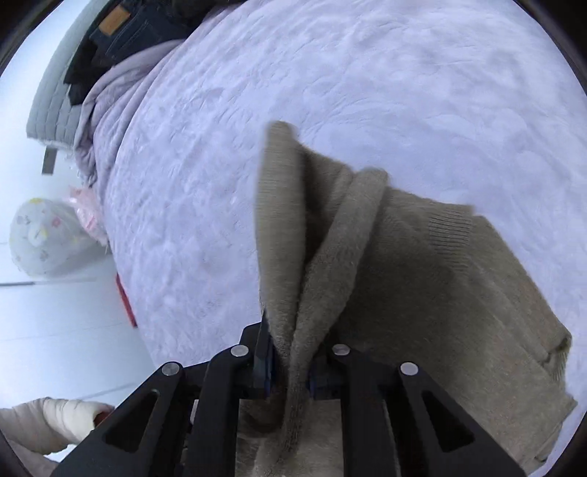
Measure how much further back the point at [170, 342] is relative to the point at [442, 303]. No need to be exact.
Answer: 16 cm
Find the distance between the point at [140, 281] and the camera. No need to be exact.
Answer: 32 cm
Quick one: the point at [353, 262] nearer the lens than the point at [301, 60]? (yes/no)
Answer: yes
